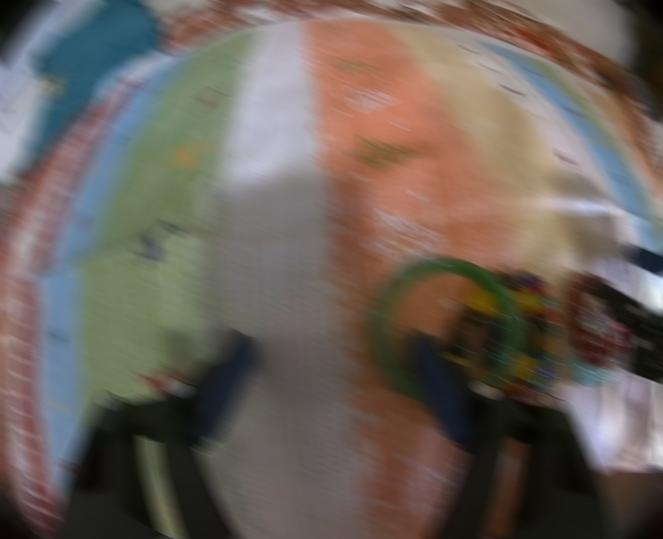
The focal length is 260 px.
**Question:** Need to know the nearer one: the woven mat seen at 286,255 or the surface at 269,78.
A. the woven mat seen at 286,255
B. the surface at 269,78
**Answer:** A. the woven mat seen at 286,255

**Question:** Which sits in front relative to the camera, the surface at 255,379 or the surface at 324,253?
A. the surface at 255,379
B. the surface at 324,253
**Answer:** A. the surface at 255,379

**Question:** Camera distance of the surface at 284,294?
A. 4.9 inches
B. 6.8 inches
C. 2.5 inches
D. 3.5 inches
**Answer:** A. 4.9 inches

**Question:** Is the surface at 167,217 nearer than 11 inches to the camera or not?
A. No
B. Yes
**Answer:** B. Yes

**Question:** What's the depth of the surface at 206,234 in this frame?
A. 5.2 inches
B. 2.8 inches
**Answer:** A. 5.2 inches

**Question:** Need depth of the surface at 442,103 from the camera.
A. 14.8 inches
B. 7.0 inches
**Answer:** B. 7.0 inches

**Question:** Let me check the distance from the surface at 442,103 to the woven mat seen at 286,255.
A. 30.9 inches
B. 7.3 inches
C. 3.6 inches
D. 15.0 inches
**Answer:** B. 7.3 inches

